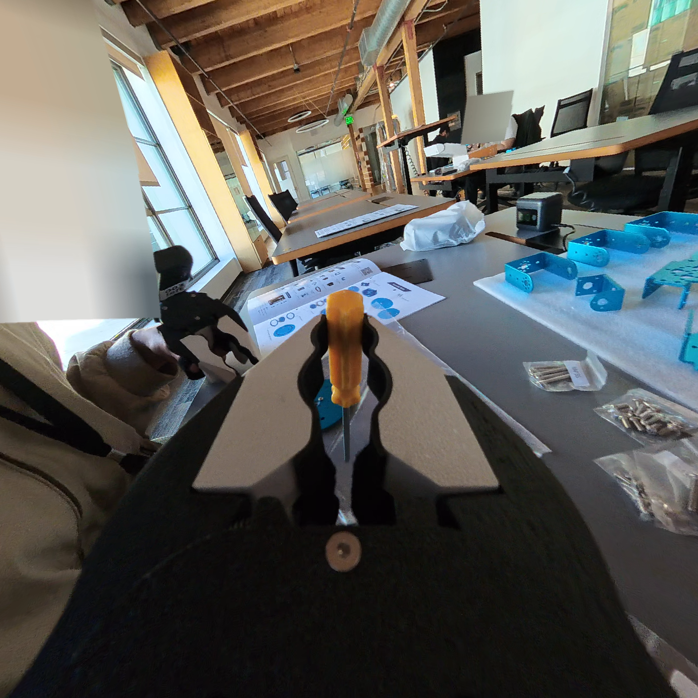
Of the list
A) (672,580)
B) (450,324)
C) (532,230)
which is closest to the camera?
(672,580)

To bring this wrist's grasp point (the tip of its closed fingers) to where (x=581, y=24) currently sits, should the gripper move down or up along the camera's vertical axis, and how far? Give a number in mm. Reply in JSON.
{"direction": "up", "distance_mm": 4056}

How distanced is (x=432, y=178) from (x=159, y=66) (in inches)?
146.73

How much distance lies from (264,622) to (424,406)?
5.8 cm

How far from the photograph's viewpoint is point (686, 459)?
0.560ft

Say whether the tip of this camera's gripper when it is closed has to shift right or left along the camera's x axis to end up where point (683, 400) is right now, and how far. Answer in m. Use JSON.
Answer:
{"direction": "right", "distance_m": 0.232}

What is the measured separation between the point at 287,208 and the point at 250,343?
3.212m

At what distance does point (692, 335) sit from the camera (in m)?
0.219

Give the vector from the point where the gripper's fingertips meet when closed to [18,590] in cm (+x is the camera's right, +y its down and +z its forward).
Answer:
(-21.5, 17.3, 3.9)

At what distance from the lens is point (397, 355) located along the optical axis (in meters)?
0.105

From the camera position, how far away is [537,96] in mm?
4474

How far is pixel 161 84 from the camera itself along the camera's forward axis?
12.099 feet

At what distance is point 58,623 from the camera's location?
0.045 meters

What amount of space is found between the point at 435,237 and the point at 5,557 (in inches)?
28.34

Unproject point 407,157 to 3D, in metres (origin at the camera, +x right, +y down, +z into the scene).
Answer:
(0.856, -2.801, 4.294)

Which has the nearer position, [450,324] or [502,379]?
[502,379]

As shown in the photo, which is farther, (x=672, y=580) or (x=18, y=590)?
(x=18, y=590)

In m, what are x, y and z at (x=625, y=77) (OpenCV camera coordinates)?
(3.377, -3.324, 3.582)

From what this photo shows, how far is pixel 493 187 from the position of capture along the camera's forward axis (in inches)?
99.56

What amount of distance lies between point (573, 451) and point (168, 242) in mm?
4272

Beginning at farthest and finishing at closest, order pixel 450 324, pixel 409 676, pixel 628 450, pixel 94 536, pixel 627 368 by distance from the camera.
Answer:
pixel 450 324 > pixel 94 536 > pixel 627 368 > pixel 628 450 > pixel 409 676

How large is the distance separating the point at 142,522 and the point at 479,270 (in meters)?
0.538

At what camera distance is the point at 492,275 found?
18.37 inches

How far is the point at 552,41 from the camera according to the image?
13.184ft

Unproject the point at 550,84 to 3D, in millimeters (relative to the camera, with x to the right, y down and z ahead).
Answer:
(2931, -3850, 4258)

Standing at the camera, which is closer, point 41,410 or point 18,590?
point 18,590

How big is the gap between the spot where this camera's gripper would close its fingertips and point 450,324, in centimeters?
25.9
